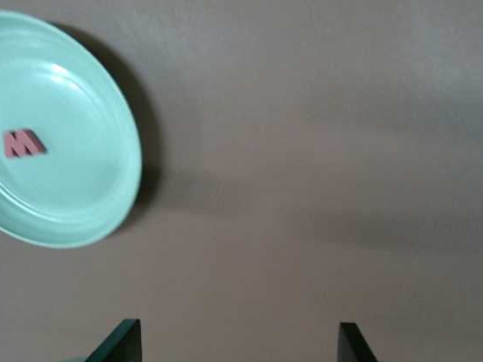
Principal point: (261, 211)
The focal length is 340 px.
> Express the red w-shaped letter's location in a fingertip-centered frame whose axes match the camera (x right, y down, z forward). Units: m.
[-0.209, -0.125, 0.139]
